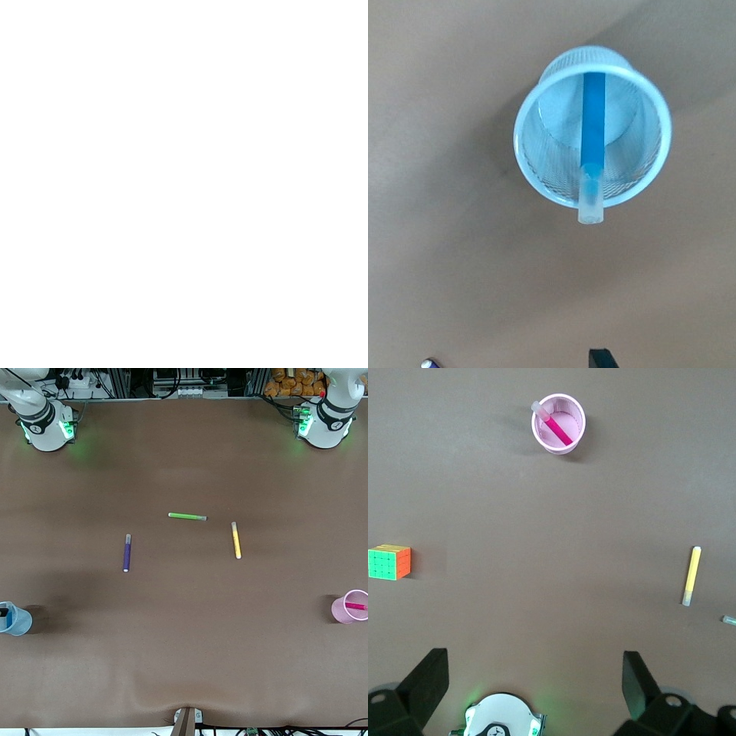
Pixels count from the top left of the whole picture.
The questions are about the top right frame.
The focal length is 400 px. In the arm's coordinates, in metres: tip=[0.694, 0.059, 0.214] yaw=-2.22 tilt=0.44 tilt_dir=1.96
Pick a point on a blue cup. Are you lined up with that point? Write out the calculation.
Blue cup: at (527, 159)
Where the gripper would land: (541, 166)
Gap right in the picture ~ 0.000 m
Gap up in the picture ~ 0.039 m
Picture right, in the arm's axes = (cos(yaw), sin(yaw)) = (cos(-2.22), sin(-2.22)) = (-0.605, -0.797)
Picture up, in the arm's axes = (-sin(yaw), cos(yaw)) = (0.797, -0.605)
Move = gap right * picture right + gap up * picture up = 0.000 * (-0.605, -0.797) + 0.039 * (0.797, -0.605) = (0.031, -0.024) m
Goal = tip + move = (0.694, 0.059) + (0.031, -0.024) = (0.725, 0.035) m
Length of the move = sqrt(0.031**2 + (-0.024)**2) = 0.039 m
Lined up (within 0.02 m)? 0.039 >= 0.02, so no
